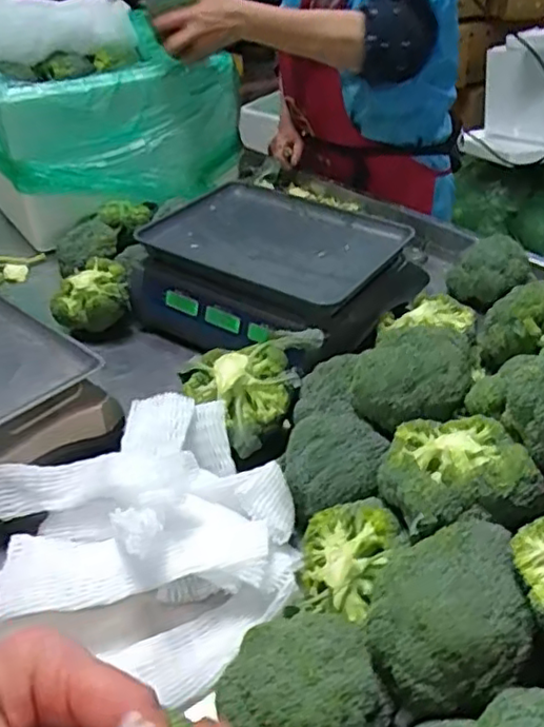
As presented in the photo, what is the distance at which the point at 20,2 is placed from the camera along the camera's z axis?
1307 mm

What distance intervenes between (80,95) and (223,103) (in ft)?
0.890

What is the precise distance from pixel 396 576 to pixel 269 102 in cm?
256.4

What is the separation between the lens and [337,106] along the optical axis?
4.162 ft

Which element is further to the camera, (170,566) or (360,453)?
(360,453)

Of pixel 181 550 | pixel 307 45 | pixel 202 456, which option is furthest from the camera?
pixel 307 45

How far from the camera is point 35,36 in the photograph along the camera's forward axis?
141.9cm

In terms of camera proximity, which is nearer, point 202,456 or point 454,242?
point 202,456

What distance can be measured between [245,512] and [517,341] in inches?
12.70

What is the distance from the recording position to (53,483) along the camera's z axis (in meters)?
0.648

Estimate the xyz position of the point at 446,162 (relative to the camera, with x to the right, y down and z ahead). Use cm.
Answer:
(36.2, -41.5, 135.1)

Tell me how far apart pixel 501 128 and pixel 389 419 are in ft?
5.743

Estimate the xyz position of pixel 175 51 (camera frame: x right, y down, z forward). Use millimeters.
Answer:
(-158, -512, 1087)

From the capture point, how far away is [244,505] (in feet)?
1.984

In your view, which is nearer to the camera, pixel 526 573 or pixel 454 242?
pixel 526 573

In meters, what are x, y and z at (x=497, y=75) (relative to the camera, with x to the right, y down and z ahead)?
(0.681, -0.871, 1.966)

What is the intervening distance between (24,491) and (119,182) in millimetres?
630

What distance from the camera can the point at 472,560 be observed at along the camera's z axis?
455 millimetres

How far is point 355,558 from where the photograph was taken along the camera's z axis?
1.817 feet

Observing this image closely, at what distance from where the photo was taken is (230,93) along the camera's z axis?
3.922ft

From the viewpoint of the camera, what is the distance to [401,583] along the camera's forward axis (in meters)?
0.472

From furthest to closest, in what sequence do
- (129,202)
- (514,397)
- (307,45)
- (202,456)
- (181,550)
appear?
(129,202) > (307,45) > (202,456) > (181,550) > (514,397)

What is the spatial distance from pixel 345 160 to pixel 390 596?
103.6 centimetres
